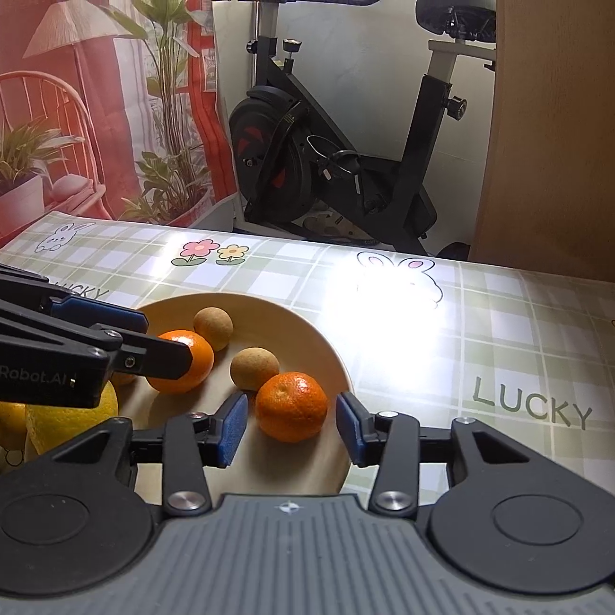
The width across the orange seen at (290, 404) works out to 1.4 inches.
The camera is separated from the exercise bike seen at (293, 159) by 39.2 inches.
